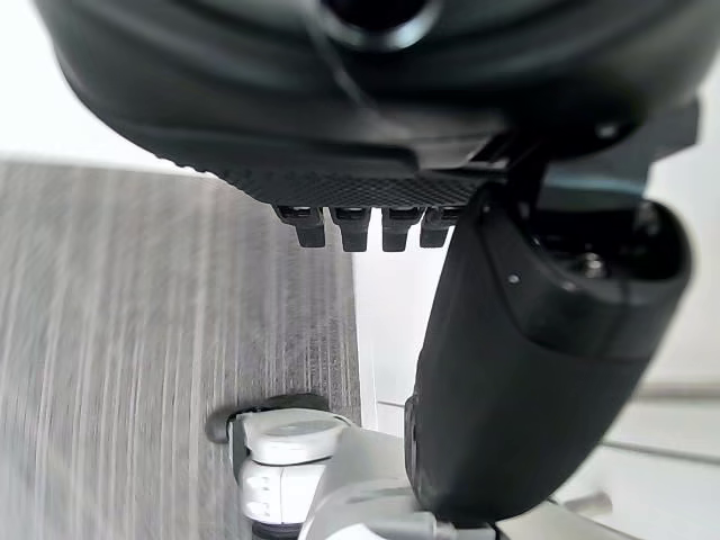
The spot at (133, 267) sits 0.56 m from the camera.
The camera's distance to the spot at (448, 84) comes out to 0.04 m.
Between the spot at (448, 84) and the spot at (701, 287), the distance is 0.15 m.
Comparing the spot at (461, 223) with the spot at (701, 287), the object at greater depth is the spot at (701, 287).
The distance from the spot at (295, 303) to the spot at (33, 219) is 0.43 m.
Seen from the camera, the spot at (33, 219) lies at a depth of 0.53 m.
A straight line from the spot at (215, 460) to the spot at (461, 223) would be 0.62 m long.
